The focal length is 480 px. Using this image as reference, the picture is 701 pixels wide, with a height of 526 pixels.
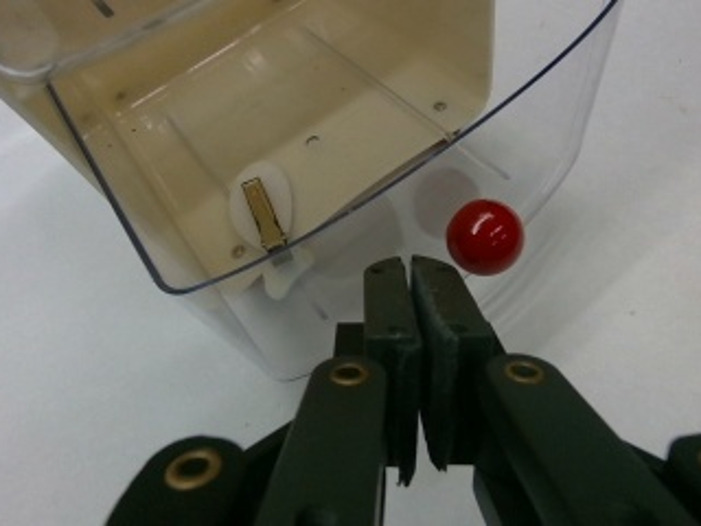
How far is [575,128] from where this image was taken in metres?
0.185

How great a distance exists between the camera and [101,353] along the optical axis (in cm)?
17.9

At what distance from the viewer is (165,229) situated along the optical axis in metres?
0.176

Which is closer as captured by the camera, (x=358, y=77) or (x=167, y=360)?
(x=167, y=360)

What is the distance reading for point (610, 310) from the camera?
0.147 meters

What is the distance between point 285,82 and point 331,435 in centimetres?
18.5

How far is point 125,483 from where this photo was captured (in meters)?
0.152

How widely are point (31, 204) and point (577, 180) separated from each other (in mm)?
241

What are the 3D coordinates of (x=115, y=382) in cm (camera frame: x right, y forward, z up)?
(-8.4, 17.2, -4.3)

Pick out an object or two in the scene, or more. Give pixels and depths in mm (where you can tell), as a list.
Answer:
- knob (485,237): 90 mm
- brass-coloured strip (266,215): 174 mm
- bottom drawer (364,209)

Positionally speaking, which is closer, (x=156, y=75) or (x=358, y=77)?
(x=358, y=77)

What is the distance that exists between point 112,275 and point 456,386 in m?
0.169

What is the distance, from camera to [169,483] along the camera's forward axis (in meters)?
0.054

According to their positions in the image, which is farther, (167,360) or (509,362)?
(167,360)

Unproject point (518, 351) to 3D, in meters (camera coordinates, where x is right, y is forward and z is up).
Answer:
(0.053, 0.147, -0.028)

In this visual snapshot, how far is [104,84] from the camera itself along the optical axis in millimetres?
226

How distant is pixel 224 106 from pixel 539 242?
0.473 ft

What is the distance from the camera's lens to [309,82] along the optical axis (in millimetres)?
207
